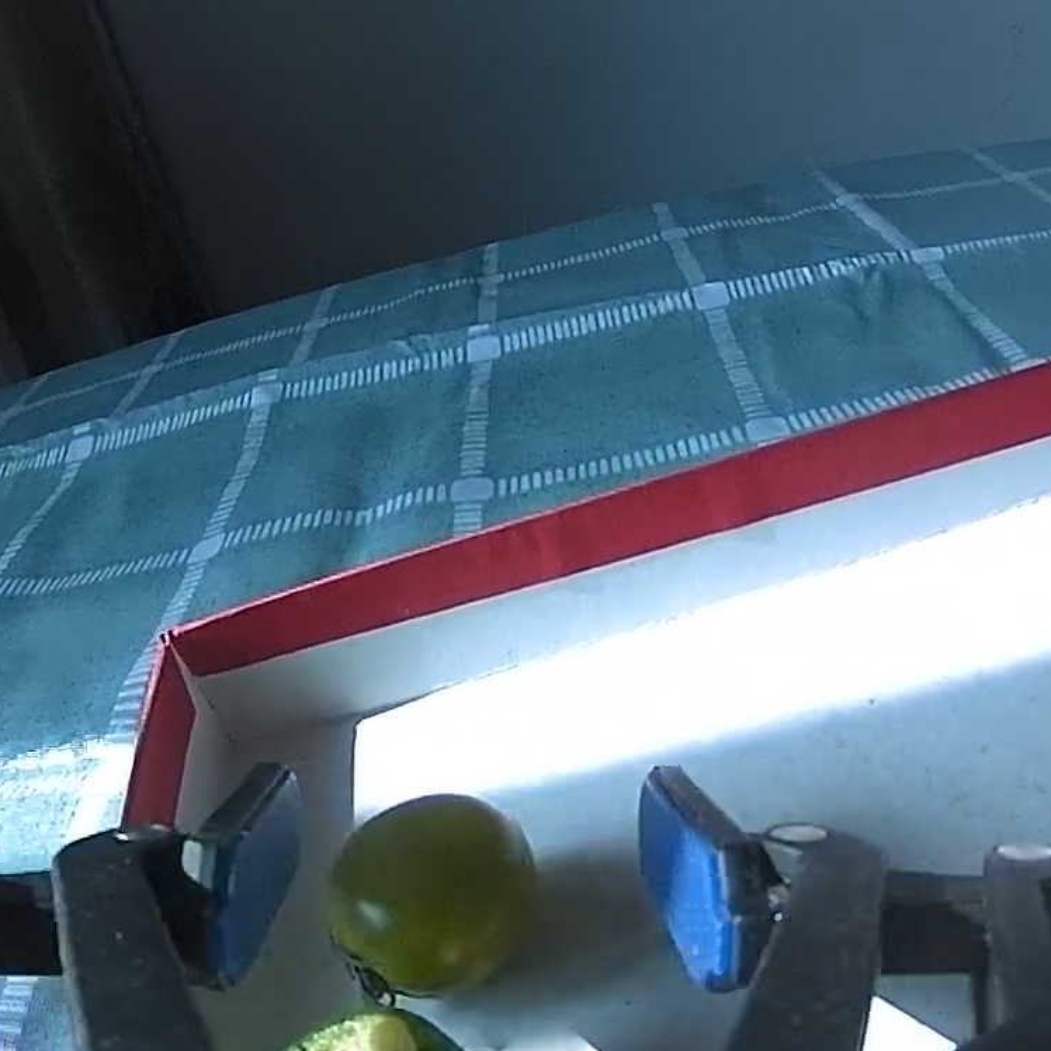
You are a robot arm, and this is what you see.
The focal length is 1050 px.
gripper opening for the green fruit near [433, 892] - 3.6 centimeters.
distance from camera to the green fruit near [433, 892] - 15.6 centimeters.
